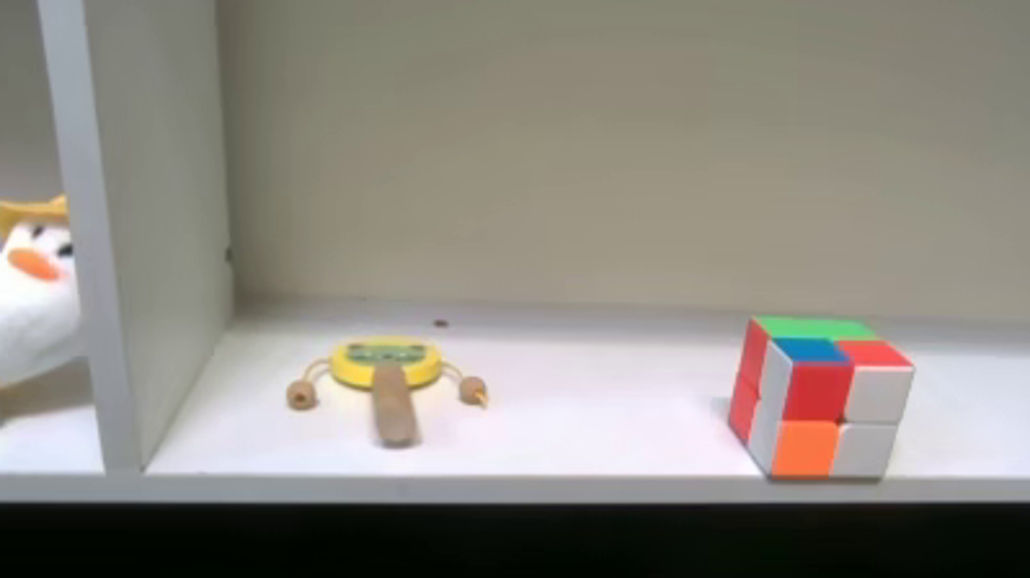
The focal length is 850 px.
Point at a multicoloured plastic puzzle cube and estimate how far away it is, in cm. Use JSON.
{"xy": [822, 385], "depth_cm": 30.8}
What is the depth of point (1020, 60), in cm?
46.5
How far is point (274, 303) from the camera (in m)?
0.47
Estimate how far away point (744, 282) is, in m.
0.50
